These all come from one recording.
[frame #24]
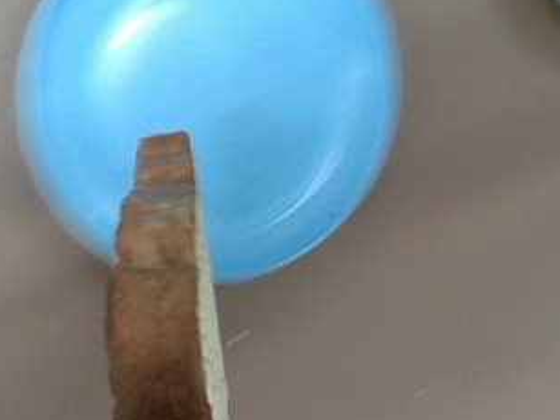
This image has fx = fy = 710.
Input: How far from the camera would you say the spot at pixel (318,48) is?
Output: 15.7in from the camera.
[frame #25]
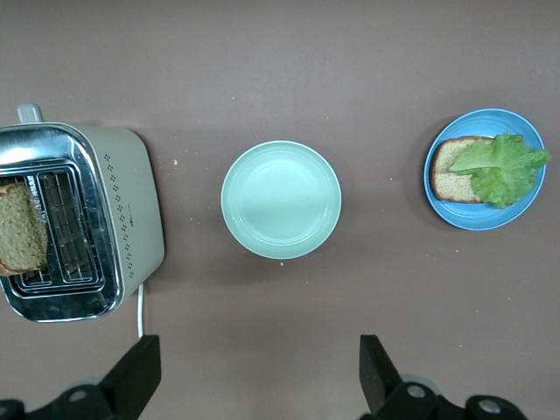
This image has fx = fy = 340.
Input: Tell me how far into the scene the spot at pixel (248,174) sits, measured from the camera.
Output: Approximately 22.4in.
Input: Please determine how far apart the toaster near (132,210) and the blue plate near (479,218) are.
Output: I get 22.0in.
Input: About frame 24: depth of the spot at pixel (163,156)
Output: The spot at pixel (163,156) sits about 6.5in away.
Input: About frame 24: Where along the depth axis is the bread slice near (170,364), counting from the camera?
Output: The camera is 4.5in from the bread slice near (170,364).
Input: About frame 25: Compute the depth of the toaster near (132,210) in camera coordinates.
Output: Close to 18.7in.
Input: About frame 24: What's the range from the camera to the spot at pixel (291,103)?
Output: 15.8in, roughly.
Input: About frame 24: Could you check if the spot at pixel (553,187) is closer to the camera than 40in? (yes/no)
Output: Yes.
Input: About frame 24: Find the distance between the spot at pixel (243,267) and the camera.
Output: 16.0in from the camera.
